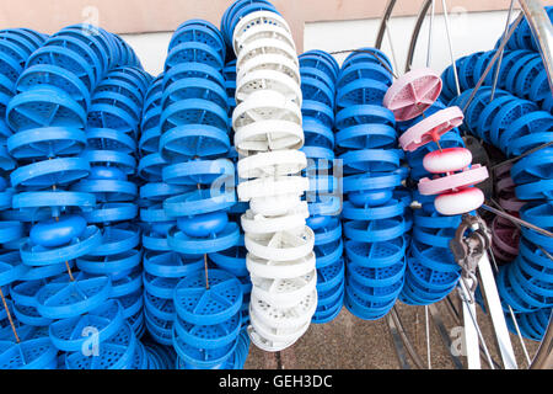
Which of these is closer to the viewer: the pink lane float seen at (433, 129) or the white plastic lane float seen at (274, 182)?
the white plastic lane float
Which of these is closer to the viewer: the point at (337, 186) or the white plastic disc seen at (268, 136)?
the white plastic disc seen at (268, 136)
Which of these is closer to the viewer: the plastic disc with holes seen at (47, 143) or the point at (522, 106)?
the plastic disc with holes seen at (47, 143)
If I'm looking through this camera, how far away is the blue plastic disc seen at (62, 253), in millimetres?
approx. 476 millimetres
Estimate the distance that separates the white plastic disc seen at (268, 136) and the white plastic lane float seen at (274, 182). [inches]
approx. 2.7 inches
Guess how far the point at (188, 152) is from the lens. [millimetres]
approx. 516 millimetres
